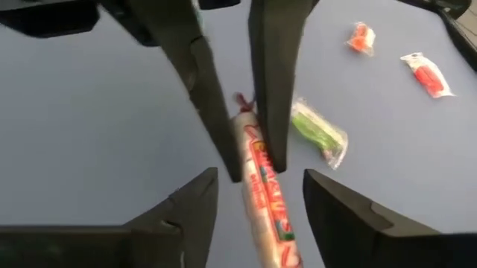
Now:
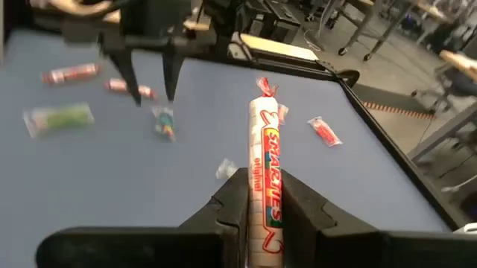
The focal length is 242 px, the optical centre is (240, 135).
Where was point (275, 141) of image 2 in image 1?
moved
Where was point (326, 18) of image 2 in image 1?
out of view
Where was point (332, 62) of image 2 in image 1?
hidden
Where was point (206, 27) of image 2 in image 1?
out of view
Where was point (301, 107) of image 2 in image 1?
[390, 37]
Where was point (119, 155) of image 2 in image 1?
[106, 61]
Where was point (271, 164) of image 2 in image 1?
moved
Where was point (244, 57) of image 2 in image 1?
out of view
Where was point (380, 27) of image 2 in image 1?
out of view
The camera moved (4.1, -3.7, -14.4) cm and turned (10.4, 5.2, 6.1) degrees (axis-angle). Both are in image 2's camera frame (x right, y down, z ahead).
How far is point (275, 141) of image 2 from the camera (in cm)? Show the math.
In image 1: it moved, so can't triangulate
Depth by eye ≈ 9.3 cm
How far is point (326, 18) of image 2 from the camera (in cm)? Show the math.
In image 1: out of view, so can't triangulate
Depth by eye ≈ 341.2 cm
